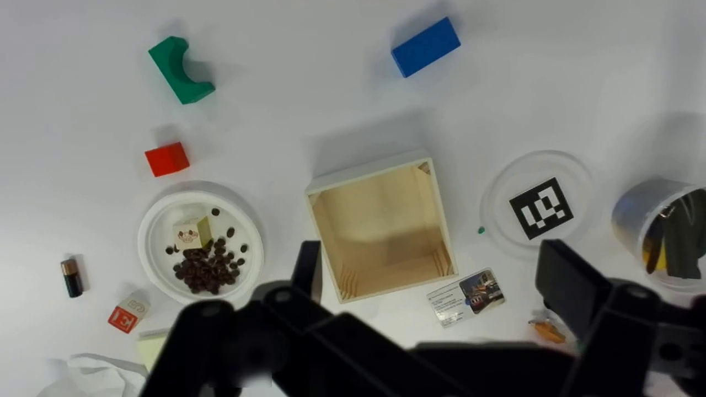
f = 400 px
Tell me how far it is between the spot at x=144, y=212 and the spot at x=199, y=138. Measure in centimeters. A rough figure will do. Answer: approximately 12 centimeters
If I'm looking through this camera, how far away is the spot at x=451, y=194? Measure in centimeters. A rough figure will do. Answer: approximately 46 centimeters
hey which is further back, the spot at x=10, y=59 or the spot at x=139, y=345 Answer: the spot at x=139, y=345
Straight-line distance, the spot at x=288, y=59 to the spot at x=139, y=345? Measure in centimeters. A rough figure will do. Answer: approximately 42 centimeters
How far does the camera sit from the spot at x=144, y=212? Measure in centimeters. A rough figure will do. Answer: approximately 49 centimeters
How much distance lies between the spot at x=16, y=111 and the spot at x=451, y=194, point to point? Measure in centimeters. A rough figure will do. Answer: approximately 50 centimeters
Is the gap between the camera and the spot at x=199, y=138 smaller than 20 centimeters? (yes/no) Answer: no
